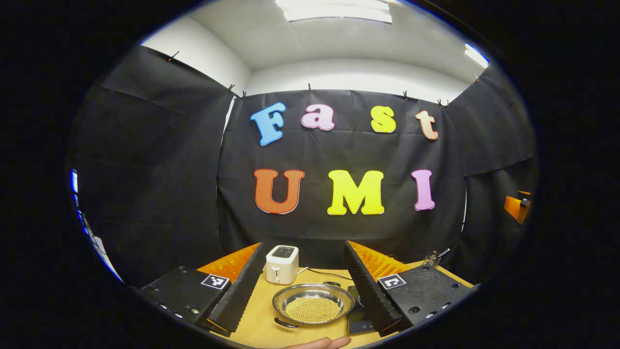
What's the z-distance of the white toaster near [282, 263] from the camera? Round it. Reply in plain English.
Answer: Maybe 51 centimeters.
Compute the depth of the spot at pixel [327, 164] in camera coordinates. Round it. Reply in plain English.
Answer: Depth: 92 centimeters.
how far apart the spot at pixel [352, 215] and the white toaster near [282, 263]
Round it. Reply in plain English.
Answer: ~50 centimeters
